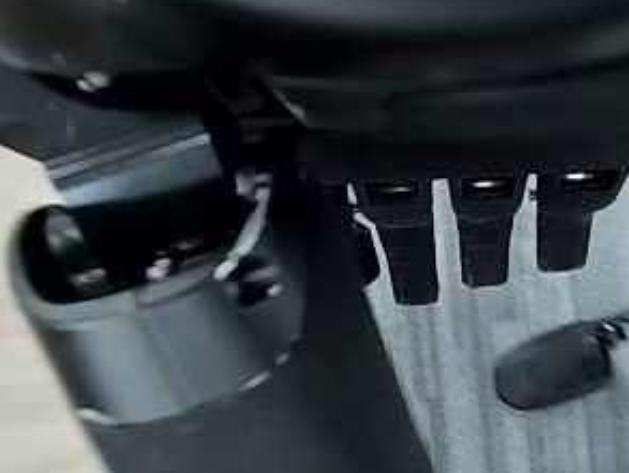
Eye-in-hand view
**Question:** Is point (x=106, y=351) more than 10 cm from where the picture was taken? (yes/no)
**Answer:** No

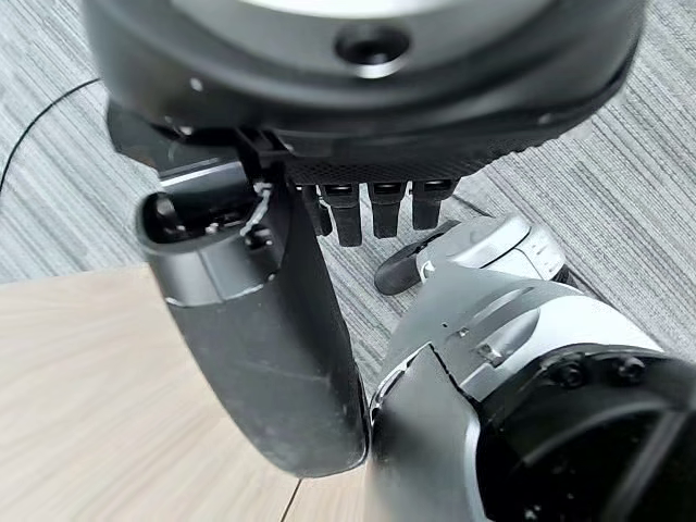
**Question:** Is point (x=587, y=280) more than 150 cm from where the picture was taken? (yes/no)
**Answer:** No

